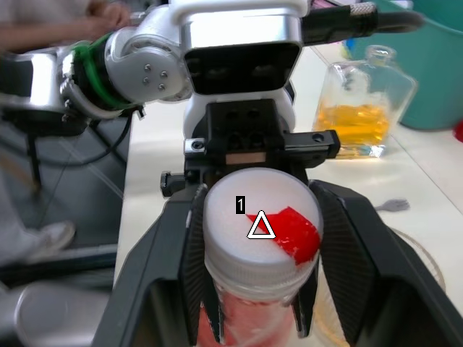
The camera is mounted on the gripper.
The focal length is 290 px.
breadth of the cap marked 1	3.4 centimeters
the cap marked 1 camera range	8.1 centimeters
